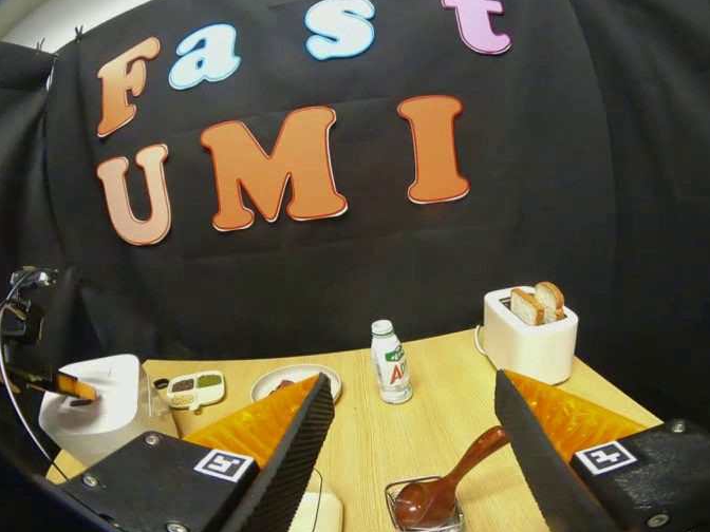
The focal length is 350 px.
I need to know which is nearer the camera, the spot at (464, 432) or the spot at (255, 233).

spot at (464, 432)

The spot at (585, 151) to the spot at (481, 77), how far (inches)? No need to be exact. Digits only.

16

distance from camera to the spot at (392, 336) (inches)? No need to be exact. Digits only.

23

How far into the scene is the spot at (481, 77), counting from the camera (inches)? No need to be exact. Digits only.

28

